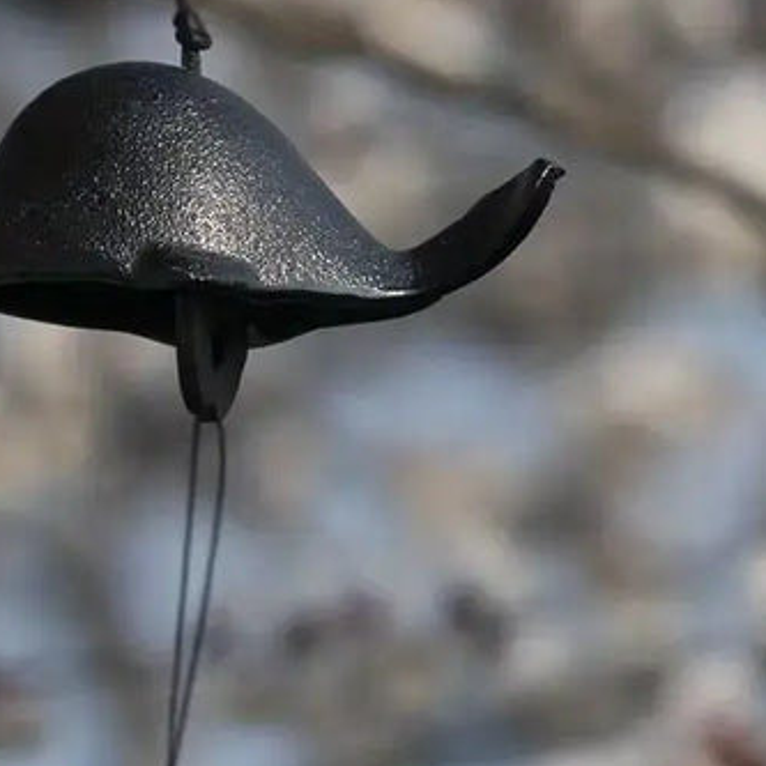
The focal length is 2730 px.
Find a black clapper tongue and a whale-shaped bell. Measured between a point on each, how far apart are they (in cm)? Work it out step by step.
Black clapper tongue: at (210, 353), depth ≈ 38.1 cm
Whale-shaped bell: at (201, 228), depth ≈ 36.7 cm
Difference in the image plane ≈ 1.7 cm
Depth difference = 38.1 - 36.7 = 1.4 cm
Total distance = √(difference in the image plane² + depth difference²) = √(1.7² + 1.4²) = 2.2 cm
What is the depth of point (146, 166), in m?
0.373
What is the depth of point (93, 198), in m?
0.372
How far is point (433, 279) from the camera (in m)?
0.375
